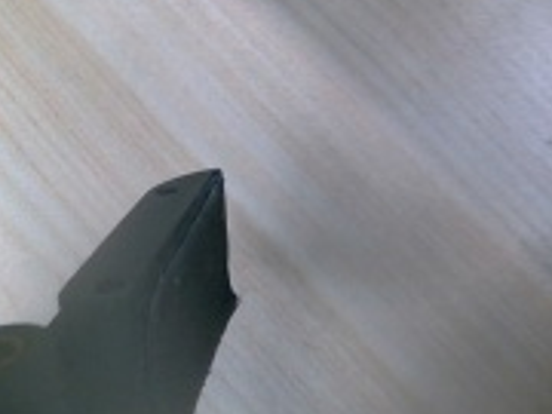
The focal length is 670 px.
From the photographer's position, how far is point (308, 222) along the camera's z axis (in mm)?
119

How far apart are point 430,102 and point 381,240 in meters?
0.026

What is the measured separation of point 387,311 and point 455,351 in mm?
13

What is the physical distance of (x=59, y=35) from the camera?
134 mm

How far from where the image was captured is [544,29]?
107mm

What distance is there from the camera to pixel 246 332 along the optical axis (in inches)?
4.82

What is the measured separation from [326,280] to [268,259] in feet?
0.037

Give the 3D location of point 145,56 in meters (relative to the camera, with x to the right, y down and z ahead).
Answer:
(-0.024, -0.028, 0.129)

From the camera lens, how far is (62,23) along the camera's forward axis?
0.134 metres

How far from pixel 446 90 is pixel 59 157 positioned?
0.074 metres

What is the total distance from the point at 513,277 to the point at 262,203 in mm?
46

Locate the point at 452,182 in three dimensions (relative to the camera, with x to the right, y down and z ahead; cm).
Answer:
(3.0, -0.4, 11.2)

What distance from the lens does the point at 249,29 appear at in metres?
0.123

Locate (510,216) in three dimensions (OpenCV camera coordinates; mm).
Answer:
(40, 2, 109)

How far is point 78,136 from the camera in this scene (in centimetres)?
13.3

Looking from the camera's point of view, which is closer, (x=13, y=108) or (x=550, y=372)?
(x=550, y=372)

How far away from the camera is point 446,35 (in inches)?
4.41

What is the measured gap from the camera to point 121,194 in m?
0.130

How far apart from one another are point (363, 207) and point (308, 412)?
3.7 cm

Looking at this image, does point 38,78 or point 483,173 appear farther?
point 38,78
